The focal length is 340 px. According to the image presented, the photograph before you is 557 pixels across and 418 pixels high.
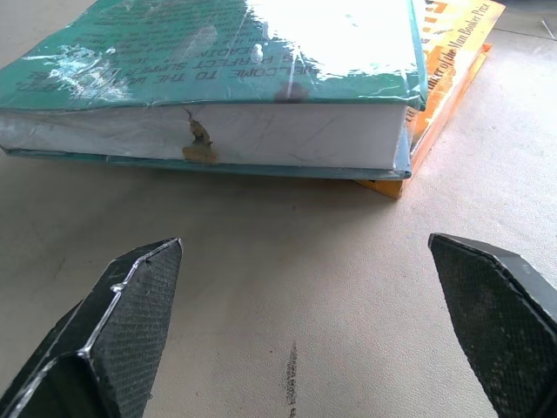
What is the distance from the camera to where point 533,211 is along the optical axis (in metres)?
0.13

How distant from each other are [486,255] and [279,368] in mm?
67

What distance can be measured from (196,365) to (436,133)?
5.74 inches

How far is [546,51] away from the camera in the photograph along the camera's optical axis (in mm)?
201

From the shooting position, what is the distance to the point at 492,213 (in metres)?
0.13

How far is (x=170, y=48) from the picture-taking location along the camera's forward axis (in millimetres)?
133

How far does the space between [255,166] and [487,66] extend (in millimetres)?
160

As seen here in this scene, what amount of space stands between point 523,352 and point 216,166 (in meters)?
0.11

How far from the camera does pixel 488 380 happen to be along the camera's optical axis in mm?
72

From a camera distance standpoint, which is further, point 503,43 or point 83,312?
point 503,43

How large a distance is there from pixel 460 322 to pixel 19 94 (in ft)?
0.56

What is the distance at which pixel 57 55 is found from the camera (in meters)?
0.15

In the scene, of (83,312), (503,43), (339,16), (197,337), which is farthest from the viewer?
(503,43)

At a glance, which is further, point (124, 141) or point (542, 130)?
point (542, 130)

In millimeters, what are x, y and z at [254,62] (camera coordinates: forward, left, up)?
(122, 7, 53)

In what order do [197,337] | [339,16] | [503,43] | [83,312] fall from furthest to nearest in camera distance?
1. [503,43]
2. [339,16]
3. [197,337]
4. [83,312]

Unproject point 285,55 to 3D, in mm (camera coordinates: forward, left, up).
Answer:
(122, -4, 55)

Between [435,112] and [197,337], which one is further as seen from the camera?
[435,112]

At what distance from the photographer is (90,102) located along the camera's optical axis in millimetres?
123

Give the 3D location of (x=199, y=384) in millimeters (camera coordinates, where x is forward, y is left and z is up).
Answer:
(104, 23, -53)

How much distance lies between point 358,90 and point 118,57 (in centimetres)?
9.5

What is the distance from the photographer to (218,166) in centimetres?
13.2

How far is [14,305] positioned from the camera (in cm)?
12.6
